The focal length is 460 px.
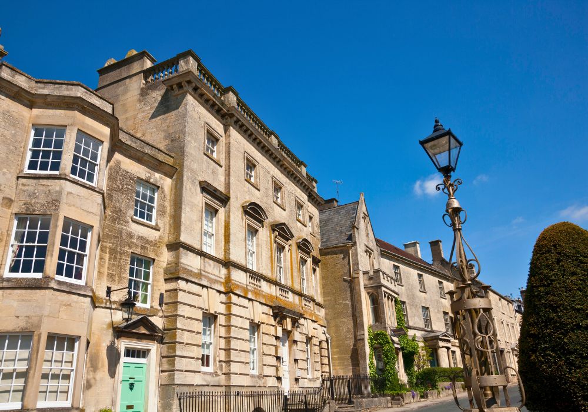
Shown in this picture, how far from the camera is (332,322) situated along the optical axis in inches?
1223

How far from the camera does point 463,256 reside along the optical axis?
23.6 feet

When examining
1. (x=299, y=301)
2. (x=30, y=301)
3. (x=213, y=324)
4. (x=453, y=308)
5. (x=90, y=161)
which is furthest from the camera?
(x=299, y=301)

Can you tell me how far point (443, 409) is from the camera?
22781mm

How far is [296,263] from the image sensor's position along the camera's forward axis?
27.6m

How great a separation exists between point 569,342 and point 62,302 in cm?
1261

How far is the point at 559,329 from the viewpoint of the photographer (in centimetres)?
875

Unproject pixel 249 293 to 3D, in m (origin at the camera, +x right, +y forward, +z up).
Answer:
(-2.03, 21.12, -4.02)

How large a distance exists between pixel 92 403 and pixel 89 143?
27.1 ft

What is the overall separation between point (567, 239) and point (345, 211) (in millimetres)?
26057

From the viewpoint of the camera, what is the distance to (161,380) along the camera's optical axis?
16.2 m

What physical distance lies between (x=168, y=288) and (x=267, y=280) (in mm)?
6737

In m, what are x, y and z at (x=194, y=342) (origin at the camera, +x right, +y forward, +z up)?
(-3.74, 17.34, -5.13)

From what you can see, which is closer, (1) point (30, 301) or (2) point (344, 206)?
(1) point (30, 301)

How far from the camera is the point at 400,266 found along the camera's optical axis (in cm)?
4188

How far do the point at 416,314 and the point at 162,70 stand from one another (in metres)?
30.3

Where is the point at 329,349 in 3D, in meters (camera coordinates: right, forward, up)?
(2.30, 29.91, -9.30)

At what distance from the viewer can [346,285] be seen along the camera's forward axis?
31.5 meters

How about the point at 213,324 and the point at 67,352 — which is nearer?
the point at 67,352

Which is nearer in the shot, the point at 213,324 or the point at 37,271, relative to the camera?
the point at 37,271

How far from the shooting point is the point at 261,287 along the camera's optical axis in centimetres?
2248

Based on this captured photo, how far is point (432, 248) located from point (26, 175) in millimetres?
48122

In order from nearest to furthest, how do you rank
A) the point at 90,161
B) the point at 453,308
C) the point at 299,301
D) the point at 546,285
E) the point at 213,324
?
the point at 453,308 → the point at 546,285 → the point at 90,161 → the point at 213,324 → the point at 299,301
